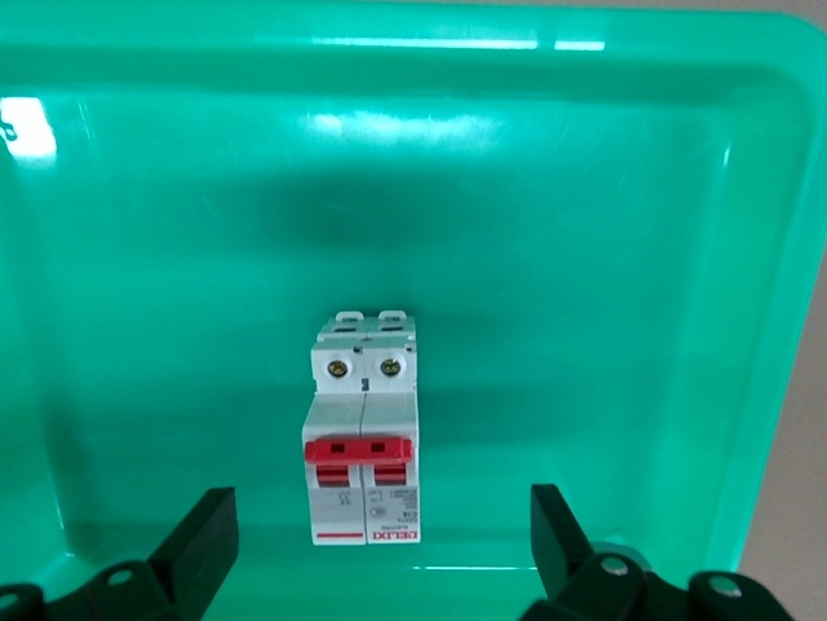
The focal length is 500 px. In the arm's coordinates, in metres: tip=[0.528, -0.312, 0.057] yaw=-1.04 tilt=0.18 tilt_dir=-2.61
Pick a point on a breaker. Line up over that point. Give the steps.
Breaker: at (359, 434)
Spot straight below the gripper: (383, 494)
Error right in the image ≈ -0.005 m
Error up in the image ≈ 0.026 m
Image right, in the arm's axes = (cos(yaw), sin(yaw)) = (cos(-1.04), sin(-1.04)) = (0.506, -0.862)
Image up, in the arm's axes = (-sin(yaw), cos(yaw)) = (0.862, 0.506)
Move = error right · image right + error up · image up = -0.005 · (0.506, -0.862) + 0.026 · (0.862, 0.506) = (0.020, 0.017) m
New position = tip + move = (0.528, -0.312) + (0.020, 0.017) = (0.548, -0.295) m
Length of the move = √(0.020² + 0.017²) = 0.026 m
Lined up to begin with (within 0.02 m)? 0.026 ≥ 0.02, so no
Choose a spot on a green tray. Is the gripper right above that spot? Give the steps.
Green tray: at (584, 190)
Spot straight below the gripper: (383, 494)
Error right in the image ≈ 0.078 m
Error up in the image ≈ 0.093 m
Image right, in the arm's axes = (cos(yaw), sin(yaw)) = (cos(-1.04), sin(-1.04)) = (0.506, -0.862)
Image up, in the arm's axes = (-sin(yaw), cos(yaw)) = (0.862, 0.506)
Move = error right · image right + error up · image up = 0.078 · (0.506, -0.862) + 0.093 · (0.862, 0.506) = (0.120, -0.020) m
New position = tip + move = (0.528, -0.312) + (0.120, -0.020) = (0.648, -0.332) m
Length of the move = √(0.120² + (-0.020)²) = 0.122 m
Lined up (within 0.02 m)? 0.122 ≥ 0.02, so no
